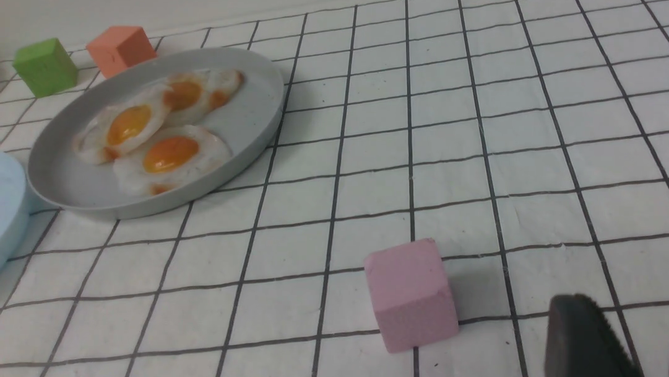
Query: Teleop here, how wide is the pink cube so I can set the jaws? Reply in plain English.
Result: My estimate is 1.4 inches.
Query: What's the depth of the eggs in this frame? Reply in plain English.
Result: The depth is 15.8 inches.
Query: How far from the camera would you say the pink cube is? Reply in plain English.
Result: Around 9.6 inches.
